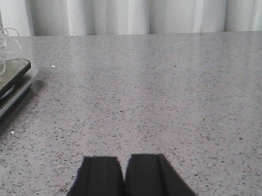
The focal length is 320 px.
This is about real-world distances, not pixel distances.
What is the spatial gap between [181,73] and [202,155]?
0.668ft

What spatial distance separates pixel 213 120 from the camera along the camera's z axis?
0.341 m

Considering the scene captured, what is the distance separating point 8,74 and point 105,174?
316 mm

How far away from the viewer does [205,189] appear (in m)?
0.245

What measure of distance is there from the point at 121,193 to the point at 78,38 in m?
0.611

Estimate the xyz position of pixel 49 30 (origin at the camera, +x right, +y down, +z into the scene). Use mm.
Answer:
(-184, -154, 712)

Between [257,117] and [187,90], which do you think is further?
[187,90]

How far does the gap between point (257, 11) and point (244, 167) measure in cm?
50.2

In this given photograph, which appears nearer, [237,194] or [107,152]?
[237,194]

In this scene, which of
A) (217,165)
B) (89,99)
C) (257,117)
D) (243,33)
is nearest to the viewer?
(217,165)

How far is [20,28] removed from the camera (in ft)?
2.264

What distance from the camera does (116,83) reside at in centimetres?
43.7

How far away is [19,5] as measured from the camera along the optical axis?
665 mm

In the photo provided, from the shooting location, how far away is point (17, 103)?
0.374 meters

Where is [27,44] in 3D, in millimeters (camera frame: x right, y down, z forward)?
(-208, -108, 631)

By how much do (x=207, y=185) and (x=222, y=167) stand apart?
28 millimetres

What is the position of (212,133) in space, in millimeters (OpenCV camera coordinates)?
(80, 35, 316)

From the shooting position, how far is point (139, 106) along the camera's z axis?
37.3 cm

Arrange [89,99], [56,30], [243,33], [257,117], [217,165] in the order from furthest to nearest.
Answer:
1. [56,30]
2. [243,33]
3. [89,99]
4. [257,117]
5. [217,165]

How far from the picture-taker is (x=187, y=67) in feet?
1.606

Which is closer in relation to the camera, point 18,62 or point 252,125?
point 252,125

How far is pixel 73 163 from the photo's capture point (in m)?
0.275

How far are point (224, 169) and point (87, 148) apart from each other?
121mm
